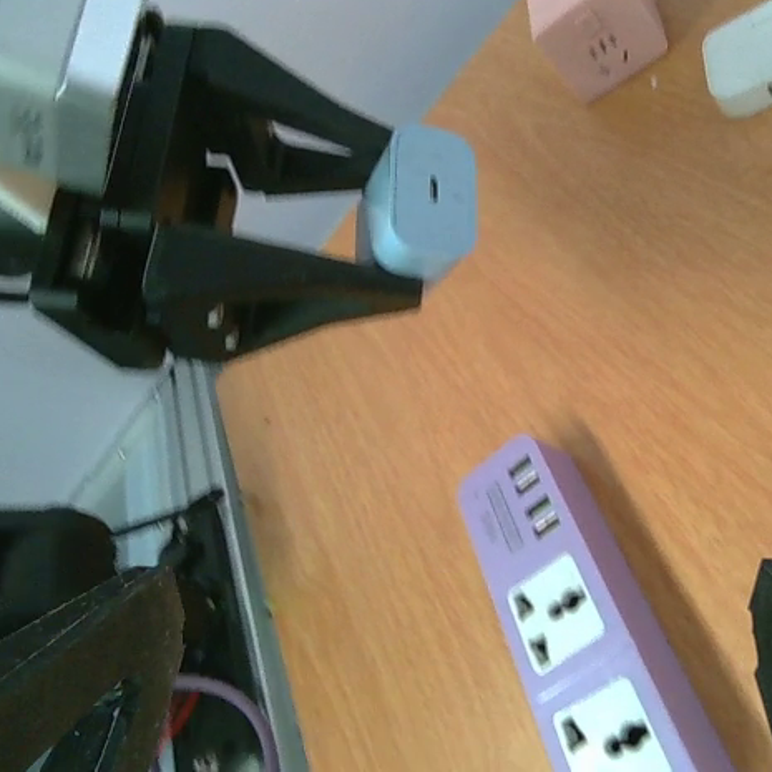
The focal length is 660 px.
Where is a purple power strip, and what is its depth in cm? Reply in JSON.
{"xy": [610, 693], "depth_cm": 22.3}
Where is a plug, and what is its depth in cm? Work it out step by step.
Location: (595, 24)
Edge pixels: (533, 38), (666, 38)
Span in the image = 666 − 533 = 133 px
Physical span ≈ 7.6 cm
Depth = focal length × physical span ÷ span in the image = 660 × 7.6 ÷ 133 = 37.7 cm
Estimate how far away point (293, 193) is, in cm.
24.0
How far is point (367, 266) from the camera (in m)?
0.193
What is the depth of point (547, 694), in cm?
23.7
